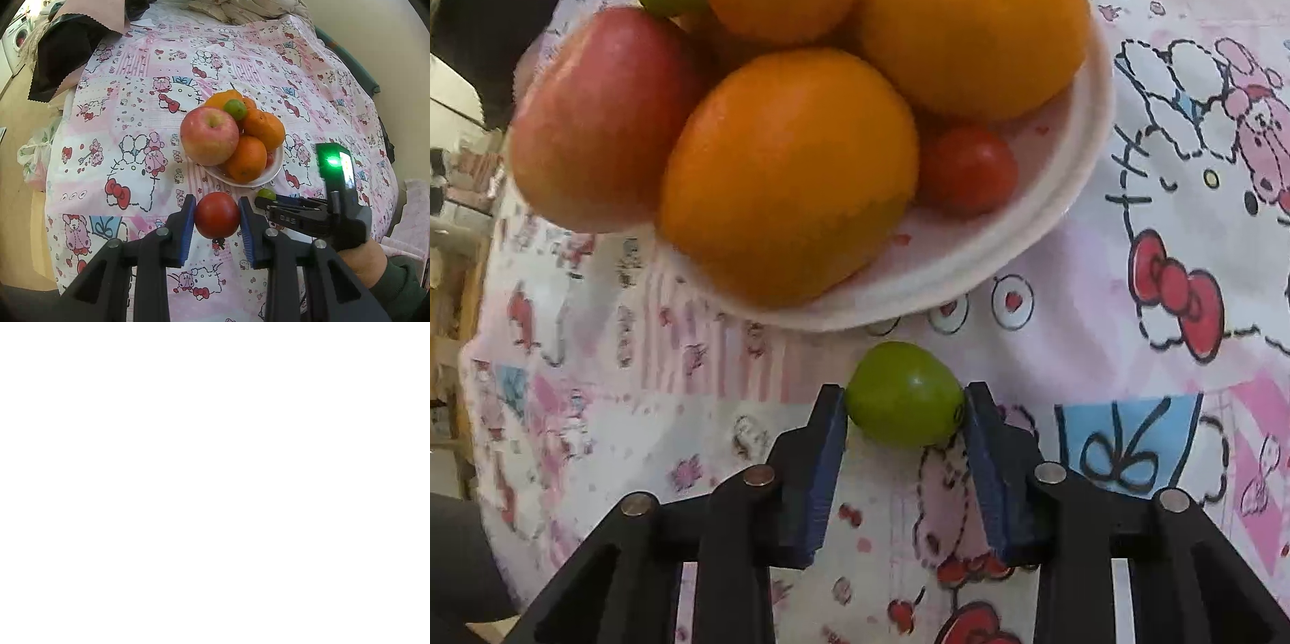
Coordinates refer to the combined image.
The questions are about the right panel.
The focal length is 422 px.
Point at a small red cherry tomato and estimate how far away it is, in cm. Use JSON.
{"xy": [967, 168], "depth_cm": 12.1}
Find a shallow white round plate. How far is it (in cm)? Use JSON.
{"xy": [1084, 137], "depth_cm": 11.7}
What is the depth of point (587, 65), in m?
0.082
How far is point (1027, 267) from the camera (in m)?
0.132
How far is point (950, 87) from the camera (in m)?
0.109
